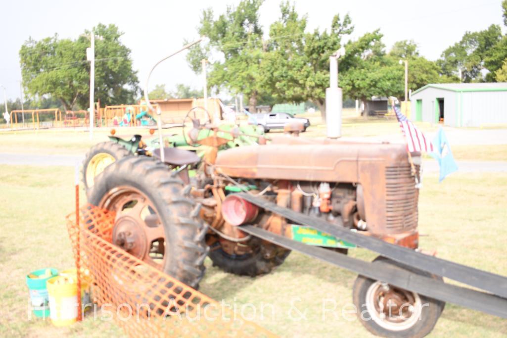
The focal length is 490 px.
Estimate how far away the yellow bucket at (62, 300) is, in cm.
388.9
